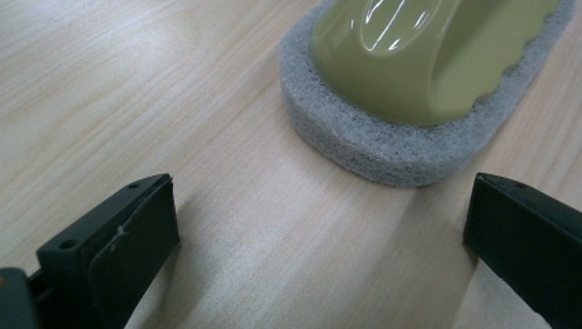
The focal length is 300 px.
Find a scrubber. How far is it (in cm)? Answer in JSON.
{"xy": [385, 110], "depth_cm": 8.9}
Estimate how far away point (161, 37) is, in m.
0.14
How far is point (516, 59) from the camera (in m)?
0.10
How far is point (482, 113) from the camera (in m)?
0.09
